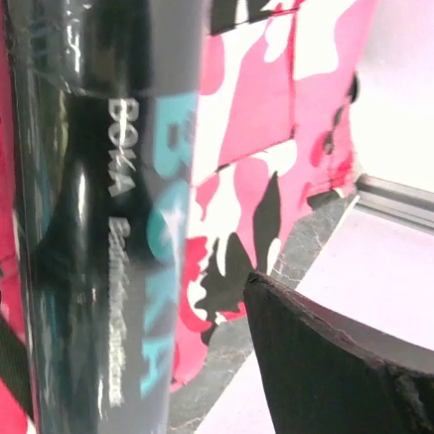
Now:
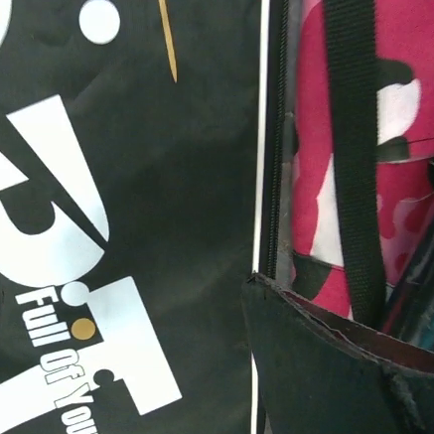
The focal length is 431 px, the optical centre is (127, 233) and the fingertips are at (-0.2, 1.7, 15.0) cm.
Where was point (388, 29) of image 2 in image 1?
out of view
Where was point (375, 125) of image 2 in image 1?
out of view
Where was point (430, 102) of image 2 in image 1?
[0, 227]
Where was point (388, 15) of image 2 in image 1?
out of view
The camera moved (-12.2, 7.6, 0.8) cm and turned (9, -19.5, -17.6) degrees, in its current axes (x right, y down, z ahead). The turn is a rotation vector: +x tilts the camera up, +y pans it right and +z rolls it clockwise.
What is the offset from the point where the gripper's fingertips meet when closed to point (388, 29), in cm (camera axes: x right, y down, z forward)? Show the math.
Match in image 1: out of view, so can't triangulate
Depth by eye ~ 17.2 cm
Right of the camera ~ 10.6 cm
Down from the camera ~ -8.3 cm
Offset = (right, down, depth) - fingertips = (10.6, -8.3, 17.2) - (-0.2, 1.7, 15.0) = (10.8, -10.0, 2.2) cm
Between the fingers? no
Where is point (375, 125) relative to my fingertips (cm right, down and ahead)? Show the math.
Match in image 1: out of view, so can't triangulate
Depth by eye ~ 18.7 cm
Right of the camera ~ 10.9 cm
Down from the camera ~ -4.8 cm
Offset = (right, down, depth) - fingertips = (10.9, -4.8, 18.7) - (-0.2, 1.7, 15.0) = (11.1, -6.5, 3.7) cm
Between the fingers? no
